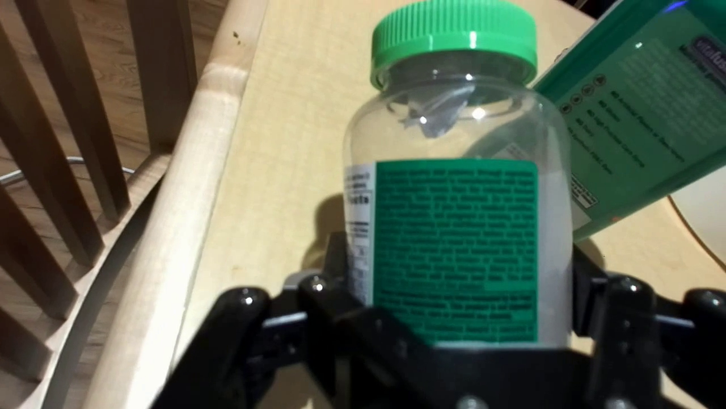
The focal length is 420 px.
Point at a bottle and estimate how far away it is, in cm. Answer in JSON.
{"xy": [457, 149], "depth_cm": 11.1}
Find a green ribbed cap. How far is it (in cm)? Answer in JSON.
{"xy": [432, 26], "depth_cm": 12.2}
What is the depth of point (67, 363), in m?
0.341
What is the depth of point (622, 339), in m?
0.089
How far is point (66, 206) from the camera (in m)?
0.287
